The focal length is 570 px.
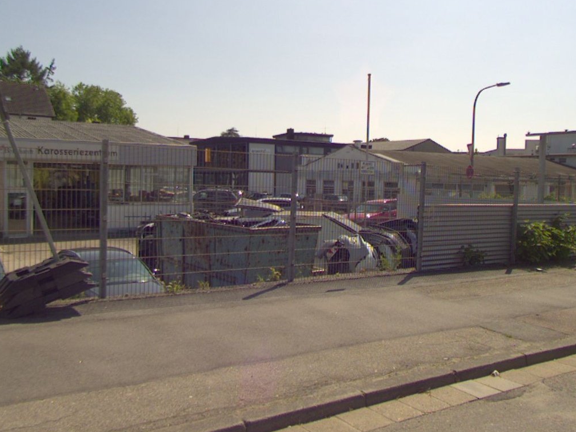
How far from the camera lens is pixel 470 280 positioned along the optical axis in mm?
8476

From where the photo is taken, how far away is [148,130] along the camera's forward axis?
3724 centimetres

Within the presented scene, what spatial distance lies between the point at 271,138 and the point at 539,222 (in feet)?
203

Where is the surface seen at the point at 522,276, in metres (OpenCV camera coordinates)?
(3.64, 0.90, 8.99)

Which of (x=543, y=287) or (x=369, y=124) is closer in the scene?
(x=543, y=287)

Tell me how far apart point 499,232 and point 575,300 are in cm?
255

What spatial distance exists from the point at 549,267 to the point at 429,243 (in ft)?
8.05

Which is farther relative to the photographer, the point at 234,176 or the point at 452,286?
the point at 452,286

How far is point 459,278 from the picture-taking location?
28.0ft

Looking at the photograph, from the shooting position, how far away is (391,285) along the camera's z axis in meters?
7.65

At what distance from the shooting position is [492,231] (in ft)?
33.1

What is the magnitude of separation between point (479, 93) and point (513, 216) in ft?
46.7

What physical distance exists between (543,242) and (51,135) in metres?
25.0

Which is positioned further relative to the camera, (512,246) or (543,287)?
(512,246)

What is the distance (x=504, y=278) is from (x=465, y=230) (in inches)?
42.9

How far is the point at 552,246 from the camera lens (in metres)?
10.9

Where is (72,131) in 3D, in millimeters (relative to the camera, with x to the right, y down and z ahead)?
(-12126, -4571, 31399)

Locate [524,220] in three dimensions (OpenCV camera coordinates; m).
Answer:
(4.32, 0.08, 10.55)

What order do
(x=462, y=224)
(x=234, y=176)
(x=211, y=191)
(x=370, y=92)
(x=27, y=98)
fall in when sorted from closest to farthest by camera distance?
(x=234, y=176) → (x=462, y=224) → (x=370, y=92) → (x=211, y=191) → (x=27, y=98)

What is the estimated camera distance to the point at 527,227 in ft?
34.8

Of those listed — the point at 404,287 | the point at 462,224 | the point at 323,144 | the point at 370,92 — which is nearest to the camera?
the point at 404,287

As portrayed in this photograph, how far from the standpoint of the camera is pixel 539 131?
48.6 feet

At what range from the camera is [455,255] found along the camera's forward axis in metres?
9.45
